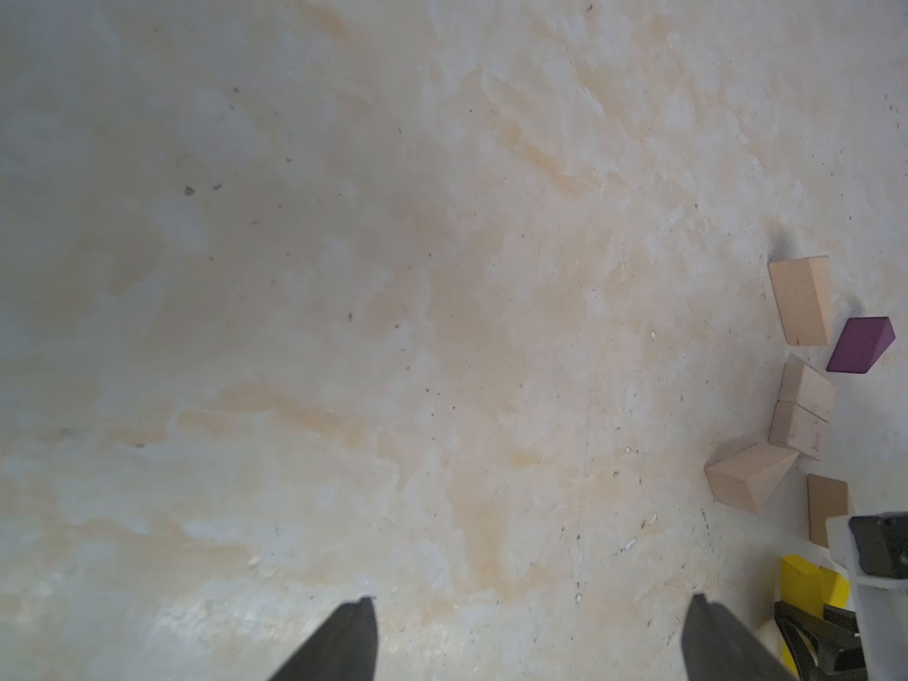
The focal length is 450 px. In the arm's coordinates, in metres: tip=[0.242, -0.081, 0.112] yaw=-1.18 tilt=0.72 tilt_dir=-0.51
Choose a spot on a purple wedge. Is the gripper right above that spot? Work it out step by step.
Purple wedge: pixel (862, 346)
Where the gripper would land: (370, 483)
Error right in the picture ~ 0.396 m
Error up in the picture ~ 0.047 m
Picture right, in the arm's axes = (cos(yaw), sin(yaw)) = (cos(-1.18), sin(-1.18)) = (0.381, -0.925)
Picture up, in the arm's axes = (-sin(yaw), cos(yaw)) = (0.925, 0.381)
Move = error right * picture right + error up * picture up = 0.396 * (0.381, -0.925) + 0.047 * (0.925, 0.381) = (0.194, -0.348) m
New position = tip + move = (0.242, -0.081) + (0.194, -0.348) = (0.436, -0.429) m
Distance to move = sqrt(0.194**2 + (-0.348)**2) = 0.398 m
Lined up (within 0.02 m)? 0.398 >= 0.02, so no
